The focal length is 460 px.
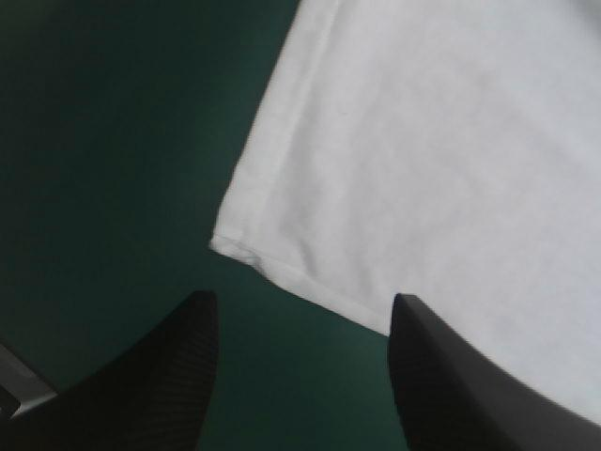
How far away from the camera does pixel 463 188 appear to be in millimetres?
220

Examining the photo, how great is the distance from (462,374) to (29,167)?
0.218 m

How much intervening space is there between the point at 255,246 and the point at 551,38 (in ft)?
0.547

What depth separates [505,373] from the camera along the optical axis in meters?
0.083

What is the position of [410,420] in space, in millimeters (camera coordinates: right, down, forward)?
(25, 48, 104)

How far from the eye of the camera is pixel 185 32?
21.7 centimetres

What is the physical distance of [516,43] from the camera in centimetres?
21.3

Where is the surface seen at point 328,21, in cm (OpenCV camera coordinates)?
(1.3, -8.3, 21.3)

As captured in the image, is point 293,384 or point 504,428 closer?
point 504,428

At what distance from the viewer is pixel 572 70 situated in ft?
0.697

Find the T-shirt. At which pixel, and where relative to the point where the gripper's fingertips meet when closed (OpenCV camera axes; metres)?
[432,160], offset (0.061, -0.053, 0.097)

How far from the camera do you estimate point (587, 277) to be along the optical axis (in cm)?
22.2

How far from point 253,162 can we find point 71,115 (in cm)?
8.8

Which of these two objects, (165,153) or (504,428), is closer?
(504,428)

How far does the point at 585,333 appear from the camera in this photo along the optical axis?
0.225 meters

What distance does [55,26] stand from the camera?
21.8 cm

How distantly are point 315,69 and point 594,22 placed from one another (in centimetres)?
12.7
